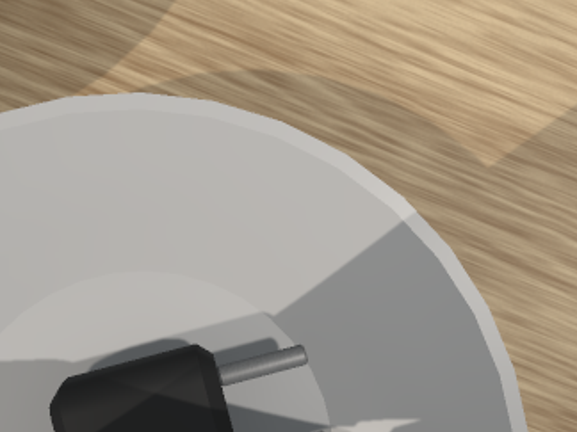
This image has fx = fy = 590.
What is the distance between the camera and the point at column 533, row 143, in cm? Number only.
14.6
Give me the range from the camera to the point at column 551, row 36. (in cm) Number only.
14.8
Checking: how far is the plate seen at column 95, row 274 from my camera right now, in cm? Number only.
12.4
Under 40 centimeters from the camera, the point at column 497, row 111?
Yes
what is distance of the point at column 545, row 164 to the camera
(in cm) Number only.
14.6
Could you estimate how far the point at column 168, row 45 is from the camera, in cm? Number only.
13.4
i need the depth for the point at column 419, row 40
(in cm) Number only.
14.3
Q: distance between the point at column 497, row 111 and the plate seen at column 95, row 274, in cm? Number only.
9.8
